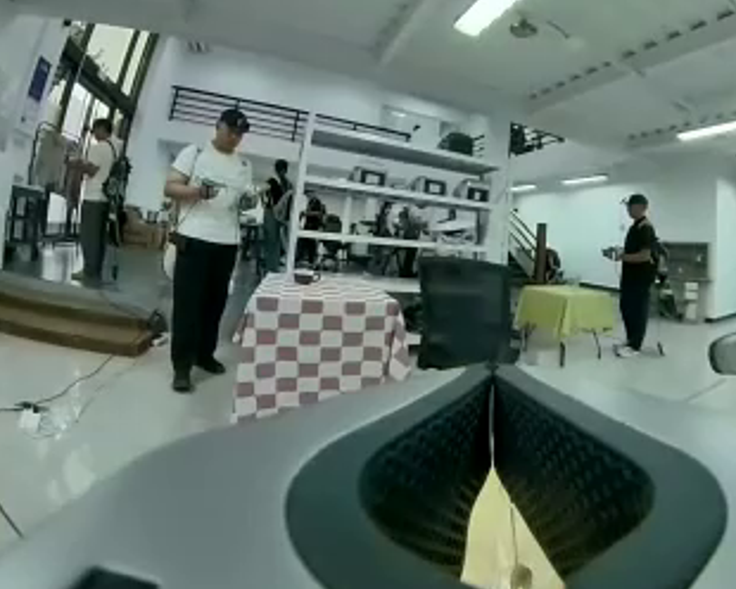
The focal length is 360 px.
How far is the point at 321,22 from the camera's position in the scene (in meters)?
2.923

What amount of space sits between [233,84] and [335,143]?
13.484ft

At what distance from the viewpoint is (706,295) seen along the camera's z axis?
3897 mm

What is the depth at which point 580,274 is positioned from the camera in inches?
213.14

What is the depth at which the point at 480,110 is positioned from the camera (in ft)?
12.244

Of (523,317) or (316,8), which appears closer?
(316,8)

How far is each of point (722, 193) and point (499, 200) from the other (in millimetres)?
3755

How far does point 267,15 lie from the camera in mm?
2912

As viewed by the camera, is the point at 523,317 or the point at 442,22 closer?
the point at 442,22

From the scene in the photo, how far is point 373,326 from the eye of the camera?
1647mm

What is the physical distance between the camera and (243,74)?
5.801 m

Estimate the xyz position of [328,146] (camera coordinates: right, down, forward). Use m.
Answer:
(-0.423, -1.363, 3.285)

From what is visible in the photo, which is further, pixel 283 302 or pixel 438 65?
pixel 438 65

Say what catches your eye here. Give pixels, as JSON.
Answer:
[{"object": "cup", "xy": [518, 585]}]

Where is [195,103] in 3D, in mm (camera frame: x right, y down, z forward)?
(-3365, -3227, 6097)

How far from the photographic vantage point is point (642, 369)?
2.783m

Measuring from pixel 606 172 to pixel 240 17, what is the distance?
5.594 meters

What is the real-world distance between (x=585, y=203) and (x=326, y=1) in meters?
5.134
